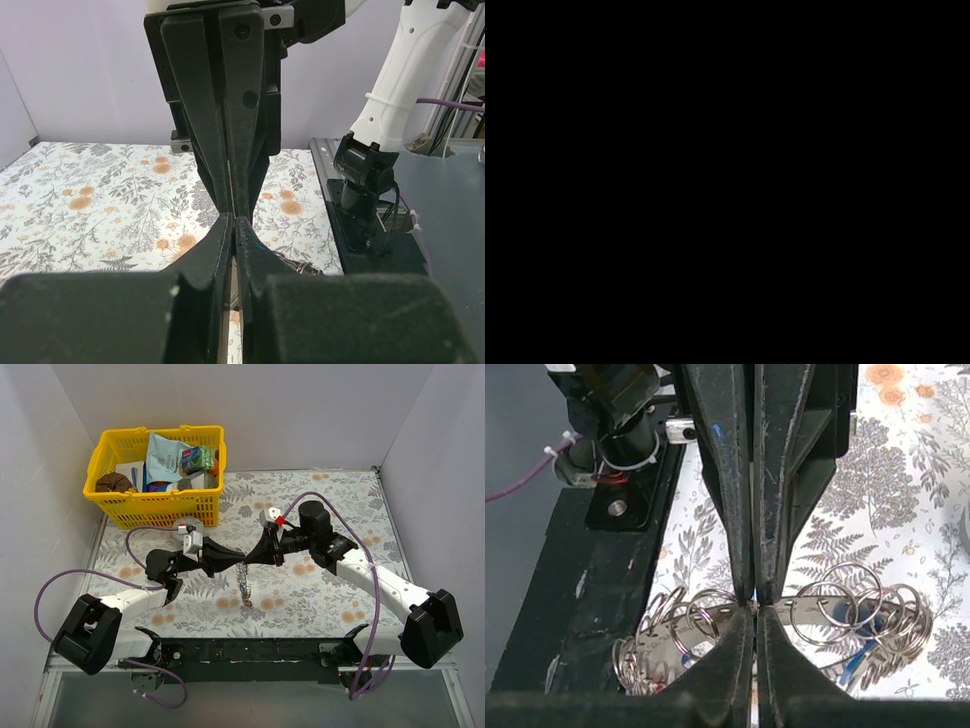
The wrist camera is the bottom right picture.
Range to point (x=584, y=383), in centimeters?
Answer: 39.7 centimeters
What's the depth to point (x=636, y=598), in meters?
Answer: 0.437 meters
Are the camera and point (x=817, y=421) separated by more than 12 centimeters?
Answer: yes
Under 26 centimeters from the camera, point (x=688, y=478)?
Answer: no
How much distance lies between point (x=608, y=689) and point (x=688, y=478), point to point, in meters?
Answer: 0.233 meters
